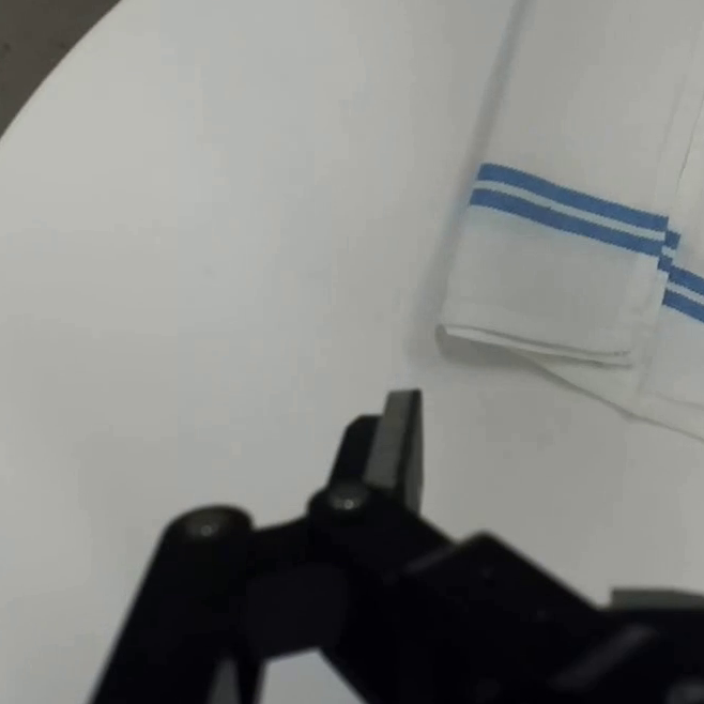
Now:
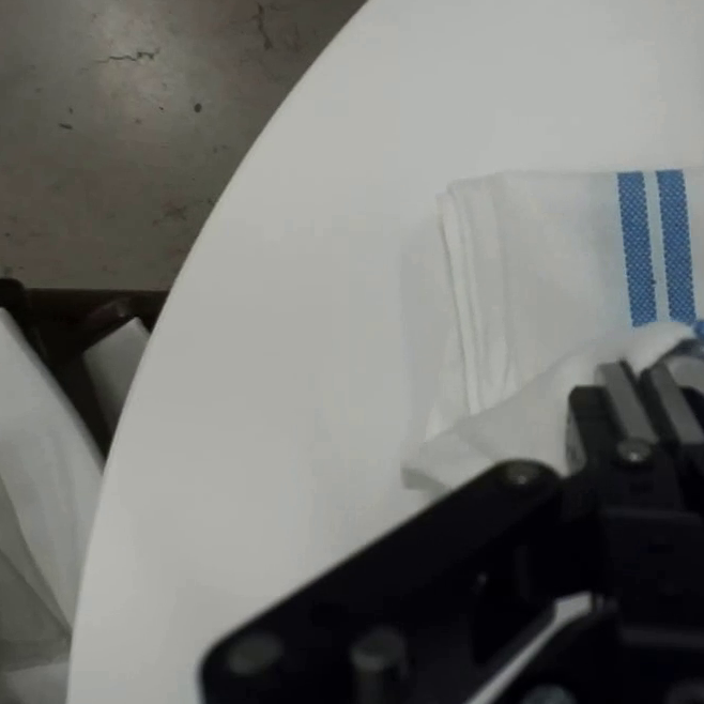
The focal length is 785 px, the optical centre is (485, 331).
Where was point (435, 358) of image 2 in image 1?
[193, 300]
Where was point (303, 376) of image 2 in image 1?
[79, 315]
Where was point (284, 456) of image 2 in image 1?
[65, 380]
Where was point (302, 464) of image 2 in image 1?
[82, 386]
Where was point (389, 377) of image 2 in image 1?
[155, 314]
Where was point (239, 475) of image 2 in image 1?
[24, 398]
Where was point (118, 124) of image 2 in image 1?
out of view
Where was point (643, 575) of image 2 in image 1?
on the gripper
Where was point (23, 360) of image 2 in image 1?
out of view
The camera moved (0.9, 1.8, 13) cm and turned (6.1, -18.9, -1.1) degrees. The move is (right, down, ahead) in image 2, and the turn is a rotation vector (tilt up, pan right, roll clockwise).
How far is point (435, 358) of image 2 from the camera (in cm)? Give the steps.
In image 1: (193, 300)
Lens distortion: small
Without the rotation = (193, 300) rotated by (-6.1, 18.9, 1.1) degrees = (464, 381)
Disparity in x = 464 − 435 = 29 px
Pixels from centre = 464 − 485 = -21 px
Depth = (focal length × move right − pixels from centre × move ahead) / disparity = (785 × 0.9 − (-21) × 13) / 29 = (706.5 − (-273)) / 29 = 979.5 / 29 = 33.8 cm
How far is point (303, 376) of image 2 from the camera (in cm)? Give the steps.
In image 1: (79, 315)
Lens distortion: small
Without the rotation = (79, 315) rotated by (-6.1, 18.9, 1.1) degrees = (367, 392)
Disparity in x = 367 − 303 = 64 px
Pixels from centre = 367 − 485 = -118 px
Depth = (focal length × move right − pixels from centre × move ahead) / disparity = (785 × 0.9 − (-118) × 13) / 64 = (706.5 − (-1534)) / 64 = 2240.5 / 64 = 35.0 cm
